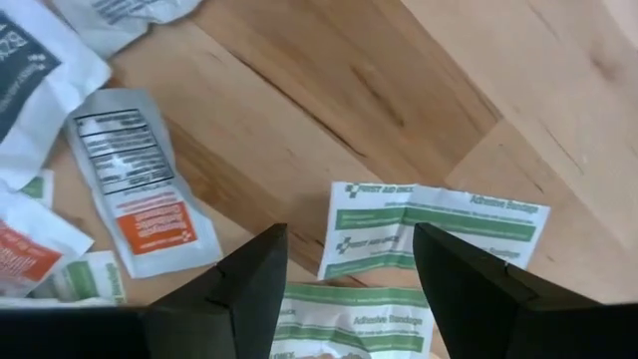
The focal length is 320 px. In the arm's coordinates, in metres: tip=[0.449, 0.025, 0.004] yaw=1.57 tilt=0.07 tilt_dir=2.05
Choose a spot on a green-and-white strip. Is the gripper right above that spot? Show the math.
Green-and-white strip: pixel (449, 216)
Spot straight below the gripper: (350, 224)
Offset right in the picture ≈ 0.037 m
Offset up in the picture ≈ 0.000 m
Picture right, in the arm's axes = (cos(yaw), sin(yaw)) = (cos(1.57), sin(1.57)) = (0.001, 1.000)
Picture up, in the arm's axes = (-sin(yaw), cos(yaw)) = (-1.000, 0.001)
Move = offset right × picture right + offset up × picture up = 0.037 × (0.001, 1.000) + 0.000 × (-1.000, 0.001) = (0.000, 0.037) m
New position = tip + move = (0.449, 0.025) + (0.000, 0.037) = (0.449, 0.062) m
Length of the move = √(0.000² + 0.037²) = 0.037 m
Lined up (within 0.02 m)? 0.037 ≥ 0.02, so no
